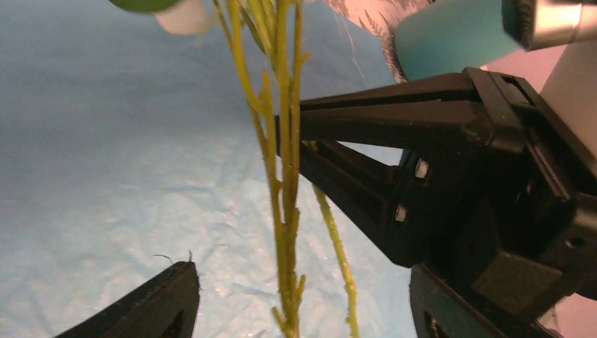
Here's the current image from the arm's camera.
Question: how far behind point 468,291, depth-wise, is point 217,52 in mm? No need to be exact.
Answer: 161

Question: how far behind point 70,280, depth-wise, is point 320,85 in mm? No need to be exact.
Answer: 138

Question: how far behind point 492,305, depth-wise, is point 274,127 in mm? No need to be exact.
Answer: 63

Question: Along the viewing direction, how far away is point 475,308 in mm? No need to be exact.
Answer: 63

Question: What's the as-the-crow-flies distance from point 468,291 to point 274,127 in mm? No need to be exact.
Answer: 89

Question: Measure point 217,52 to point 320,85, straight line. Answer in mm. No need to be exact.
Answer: 105

